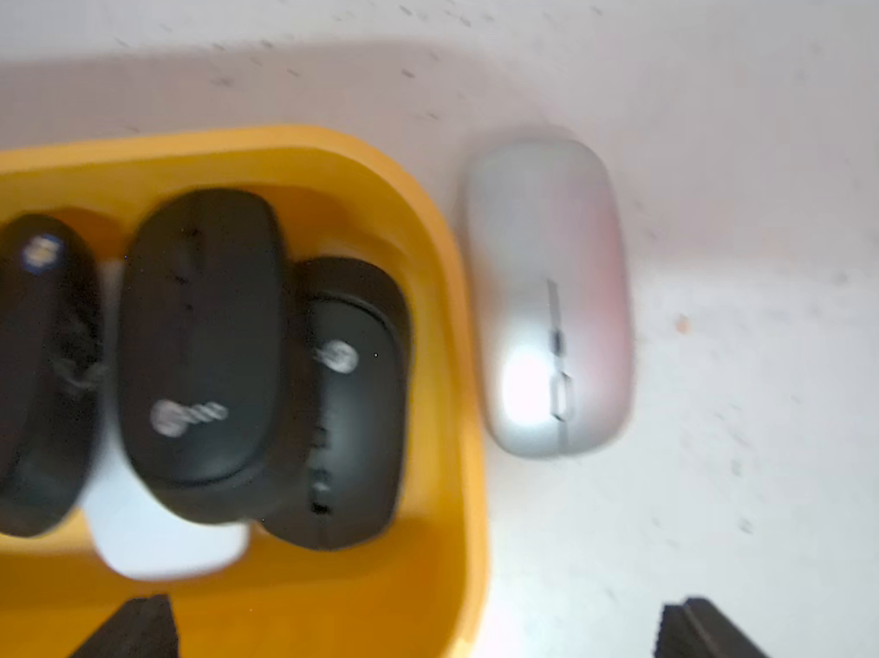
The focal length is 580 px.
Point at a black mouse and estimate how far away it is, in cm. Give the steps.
Location: (355, 300)
Edge pixels: (324, 549), (366, 262)
Apparent span = √((366 - 324)² + (549 - 262)²) = 290 px
True span ≈ 9.7 cm
Depth = focal length × true span / apparent span = 580 × 9.7 / 290 = 19.4 cm
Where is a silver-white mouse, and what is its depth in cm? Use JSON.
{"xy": [546, 240], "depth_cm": 21.2}
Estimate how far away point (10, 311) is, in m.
0.182
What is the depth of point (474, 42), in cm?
23.2
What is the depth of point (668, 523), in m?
0.229
